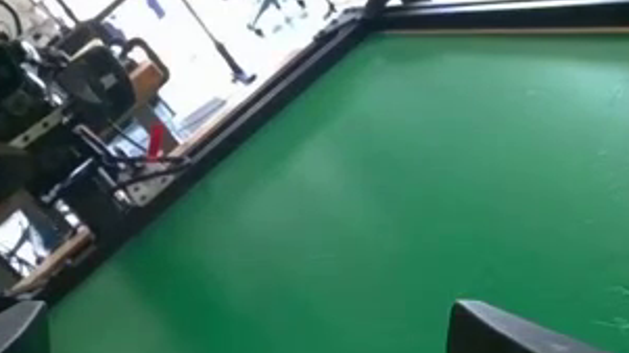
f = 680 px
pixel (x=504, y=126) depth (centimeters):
49
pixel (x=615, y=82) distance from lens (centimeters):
45
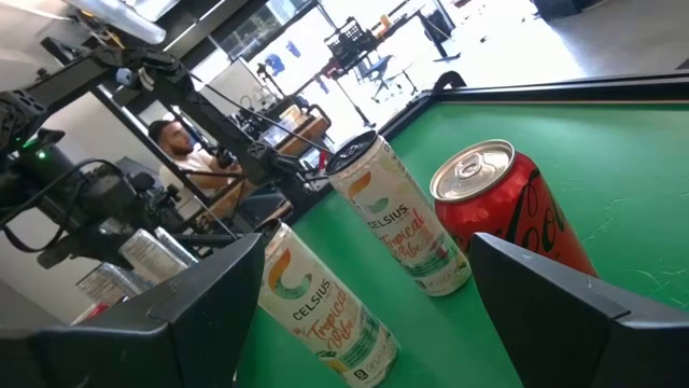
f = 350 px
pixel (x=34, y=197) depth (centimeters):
44
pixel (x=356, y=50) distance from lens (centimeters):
358
